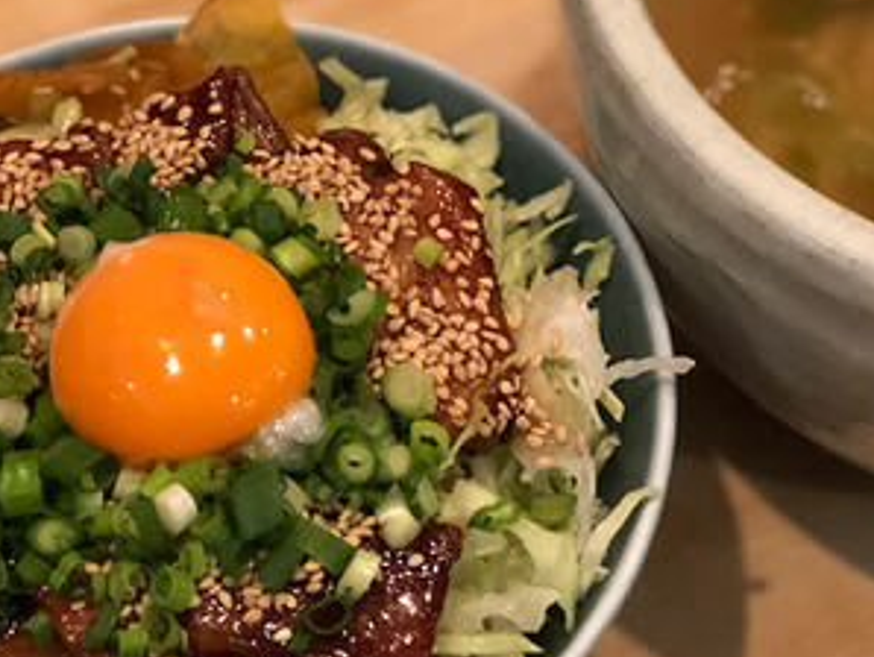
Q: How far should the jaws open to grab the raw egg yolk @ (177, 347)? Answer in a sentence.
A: For the raw egg yolk @ (177, 347), the width is 0.035 metres.
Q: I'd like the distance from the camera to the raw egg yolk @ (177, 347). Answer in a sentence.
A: The camera sees the raw egg yolk @ (177, 347) at a depth of 0.386 metres.
